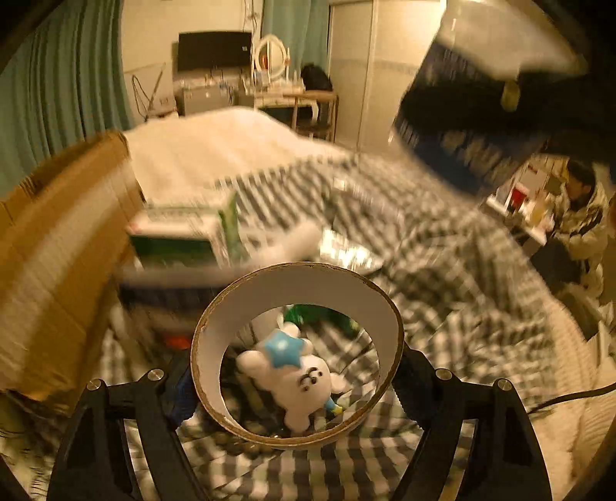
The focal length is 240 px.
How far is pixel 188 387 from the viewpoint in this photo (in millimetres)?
76

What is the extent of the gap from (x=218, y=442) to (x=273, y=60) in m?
2.82

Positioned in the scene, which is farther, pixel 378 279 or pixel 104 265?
pixel 378 279

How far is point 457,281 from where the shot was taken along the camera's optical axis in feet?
0.64

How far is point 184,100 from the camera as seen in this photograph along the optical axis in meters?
1.44

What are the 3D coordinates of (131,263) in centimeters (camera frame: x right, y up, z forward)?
(-20.0, 0.0, 23.3)

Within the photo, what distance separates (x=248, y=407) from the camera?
0.15m

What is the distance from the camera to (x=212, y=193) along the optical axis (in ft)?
0.63

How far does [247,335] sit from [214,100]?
2.18 m

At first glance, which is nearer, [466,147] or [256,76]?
[466,147]

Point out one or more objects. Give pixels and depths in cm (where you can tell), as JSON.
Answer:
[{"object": "brown cardboard ring", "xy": [308, 285]}, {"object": "person", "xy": [578, 216]}, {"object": "checked cloth", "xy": [443, 278], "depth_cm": 20.5}, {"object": "silver packet", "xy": [347, 254], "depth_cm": 25.3}, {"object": "white plush toy", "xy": [304, 385], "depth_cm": 13.4}]

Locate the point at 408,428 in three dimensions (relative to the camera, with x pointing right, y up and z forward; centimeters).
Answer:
(8.2, -12.3, 13.1)

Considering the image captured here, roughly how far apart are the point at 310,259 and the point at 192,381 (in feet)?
0.60

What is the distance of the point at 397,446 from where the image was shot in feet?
0.39

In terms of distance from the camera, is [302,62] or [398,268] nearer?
[398,268]

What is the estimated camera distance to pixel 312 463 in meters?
0.11

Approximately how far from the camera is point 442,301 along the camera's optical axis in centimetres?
20.7

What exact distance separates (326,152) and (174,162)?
32.8cm
